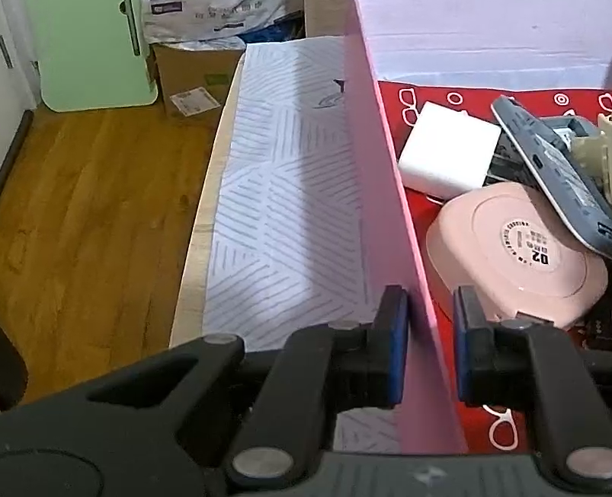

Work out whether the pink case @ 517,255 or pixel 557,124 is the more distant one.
pixel 557,124
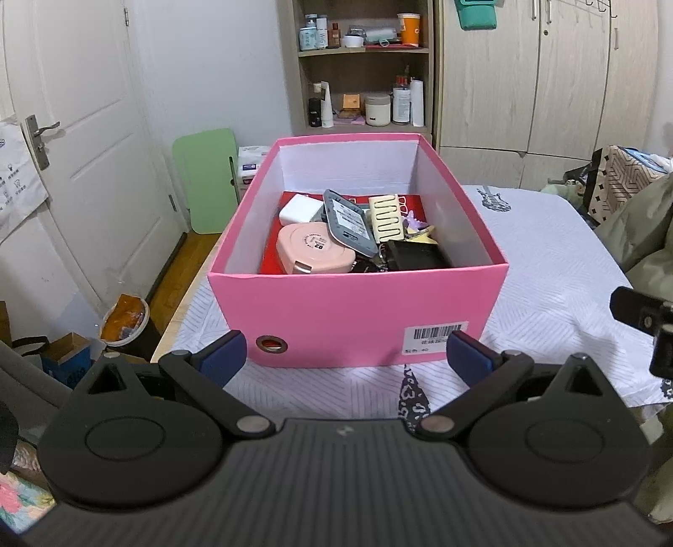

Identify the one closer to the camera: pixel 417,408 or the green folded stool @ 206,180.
pixel 417,408
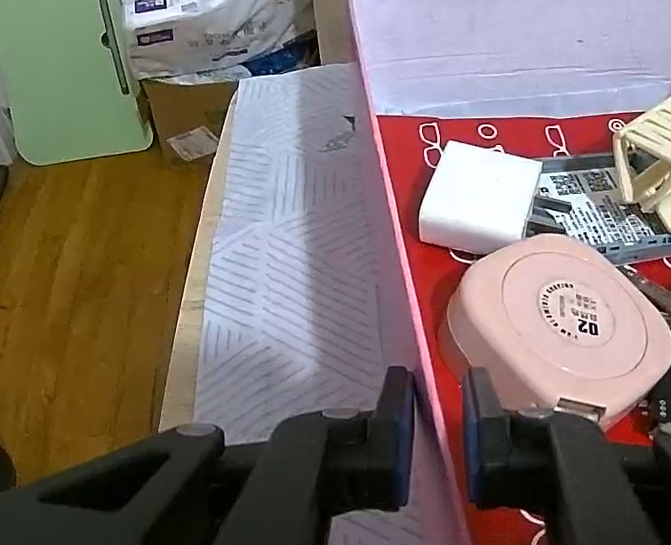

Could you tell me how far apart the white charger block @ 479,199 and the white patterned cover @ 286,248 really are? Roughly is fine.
~10 cm
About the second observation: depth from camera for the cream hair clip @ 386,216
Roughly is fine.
~35 cm
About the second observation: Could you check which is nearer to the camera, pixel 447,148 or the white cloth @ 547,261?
the white cloth @ 547,261
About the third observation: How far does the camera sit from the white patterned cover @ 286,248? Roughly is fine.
~32 cm
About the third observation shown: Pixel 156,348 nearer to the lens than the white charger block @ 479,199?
no
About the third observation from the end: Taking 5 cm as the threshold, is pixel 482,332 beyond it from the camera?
yes
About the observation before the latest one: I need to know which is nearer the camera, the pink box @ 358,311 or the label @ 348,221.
the pink box
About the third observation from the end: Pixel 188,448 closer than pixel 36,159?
yes
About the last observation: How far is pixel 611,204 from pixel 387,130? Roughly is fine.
~12 cm
